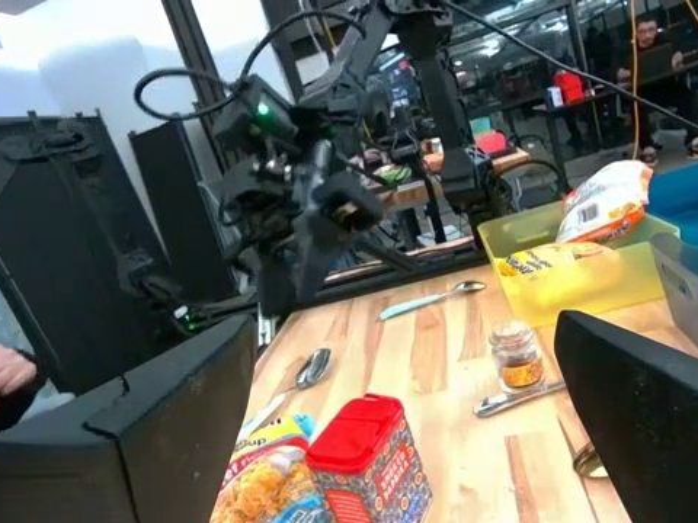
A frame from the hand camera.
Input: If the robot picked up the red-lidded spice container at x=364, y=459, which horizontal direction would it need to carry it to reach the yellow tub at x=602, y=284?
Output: right
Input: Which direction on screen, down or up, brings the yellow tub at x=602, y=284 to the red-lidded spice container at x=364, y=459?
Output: down
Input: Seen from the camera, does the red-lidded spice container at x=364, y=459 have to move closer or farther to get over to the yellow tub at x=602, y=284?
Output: farther
